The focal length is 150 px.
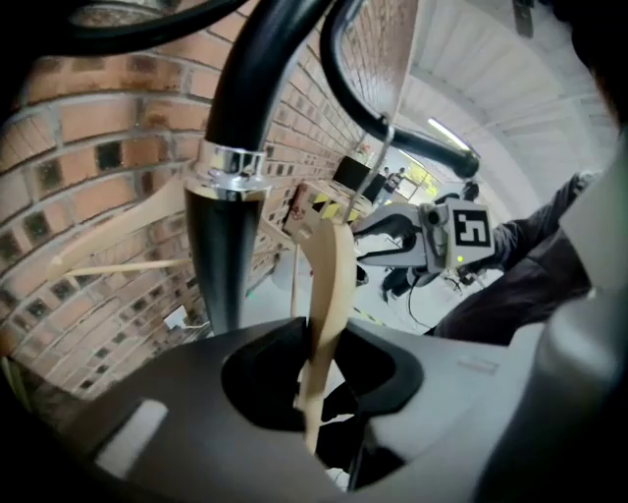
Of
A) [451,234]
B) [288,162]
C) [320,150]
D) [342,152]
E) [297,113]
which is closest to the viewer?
[451,234]

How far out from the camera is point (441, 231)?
170 mm

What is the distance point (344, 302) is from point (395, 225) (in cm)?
18.9

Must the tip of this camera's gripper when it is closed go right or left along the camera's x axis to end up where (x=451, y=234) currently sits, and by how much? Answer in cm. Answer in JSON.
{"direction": "right", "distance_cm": 17.1}

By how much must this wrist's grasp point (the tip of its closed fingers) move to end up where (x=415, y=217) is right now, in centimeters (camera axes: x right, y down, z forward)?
(14.1, -9.9, 8.5)

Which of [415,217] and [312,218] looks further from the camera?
[312,218]

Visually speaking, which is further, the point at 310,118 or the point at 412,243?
the point at 310,118

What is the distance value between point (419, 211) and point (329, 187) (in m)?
0.73

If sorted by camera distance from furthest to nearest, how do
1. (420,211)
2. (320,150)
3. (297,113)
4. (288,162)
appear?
(320,150) → (288,162) → (297,113) → (420,211)

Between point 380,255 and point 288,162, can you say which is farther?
point 288,162

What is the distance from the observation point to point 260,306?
3.256ft

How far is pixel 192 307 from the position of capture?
46.8 centimetres

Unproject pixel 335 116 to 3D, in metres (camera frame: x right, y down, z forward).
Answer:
(0.094, -0.640, 0.576)

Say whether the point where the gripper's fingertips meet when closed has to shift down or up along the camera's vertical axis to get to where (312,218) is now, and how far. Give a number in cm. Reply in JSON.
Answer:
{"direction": "up", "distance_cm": 21.0}

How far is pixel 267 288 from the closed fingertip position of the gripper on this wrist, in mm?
1108

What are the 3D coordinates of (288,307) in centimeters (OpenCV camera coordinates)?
(-20.4, 44.9, 108.0)

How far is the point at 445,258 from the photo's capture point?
0.17 meters

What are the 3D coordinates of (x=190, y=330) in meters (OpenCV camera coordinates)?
(-0.580, 0.383, 0.516)

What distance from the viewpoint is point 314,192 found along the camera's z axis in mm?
708

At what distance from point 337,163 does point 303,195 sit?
0.51 metres

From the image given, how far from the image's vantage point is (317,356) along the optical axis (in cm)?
8.5

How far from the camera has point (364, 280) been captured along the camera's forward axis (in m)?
1.25

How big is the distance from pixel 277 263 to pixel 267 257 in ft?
0.55

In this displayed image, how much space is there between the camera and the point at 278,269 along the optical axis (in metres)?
1.10

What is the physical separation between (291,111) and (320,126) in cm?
22.7

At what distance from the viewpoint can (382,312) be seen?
1.44m

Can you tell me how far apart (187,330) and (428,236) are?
0.90 meters
